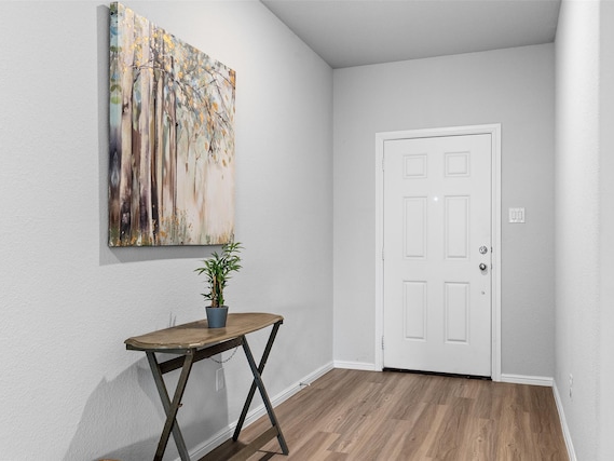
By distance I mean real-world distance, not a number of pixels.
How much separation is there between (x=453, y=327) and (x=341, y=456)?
6.51 feet

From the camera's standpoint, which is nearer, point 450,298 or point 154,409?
point 154,409

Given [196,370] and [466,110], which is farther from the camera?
[466,110]

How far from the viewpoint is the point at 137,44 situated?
2365 mm

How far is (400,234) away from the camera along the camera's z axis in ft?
15.7

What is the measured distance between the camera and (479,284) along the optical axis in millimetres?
4533

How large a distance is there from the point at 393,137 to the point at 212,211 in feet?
7.56

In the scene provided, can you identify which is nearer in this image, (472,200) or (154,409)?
(154,409)

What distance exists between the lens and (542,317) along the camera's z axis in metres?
4.34

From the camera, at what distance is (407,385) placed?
4.32 metres

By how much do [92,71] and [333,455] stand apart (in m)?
2.16

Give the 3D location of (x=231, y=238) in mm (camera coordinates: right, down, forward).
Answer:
(-417, 42, 3152)

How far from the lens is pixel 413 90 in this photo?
474 cm

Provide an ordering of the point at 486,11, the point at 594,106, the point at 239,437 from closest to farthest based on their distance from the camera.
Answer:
the point at 594,106, the point at 239,437, the point at 486,11

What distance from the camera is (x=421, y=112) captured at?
4708 millimetres

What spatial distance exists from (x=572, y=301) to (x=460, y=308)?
1800 mm

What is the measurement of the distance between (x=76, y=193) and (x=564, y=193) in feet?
8.60

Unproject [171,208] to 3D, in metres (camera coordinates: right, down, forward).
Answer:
(-0.62, -0.10, 2.60)

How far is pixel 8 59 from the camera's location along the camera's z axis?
5.94 feet

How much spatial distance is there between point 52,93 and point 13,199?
411 mm

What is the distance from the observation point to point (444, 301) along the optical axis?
4.64 m

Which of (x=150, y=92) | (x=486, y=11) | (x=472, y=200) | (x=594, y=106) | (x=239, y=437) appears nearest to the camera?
(x=594, y=106)

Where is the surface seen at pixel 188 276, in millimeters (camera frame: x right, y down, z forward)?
(-586, 229, 2820)
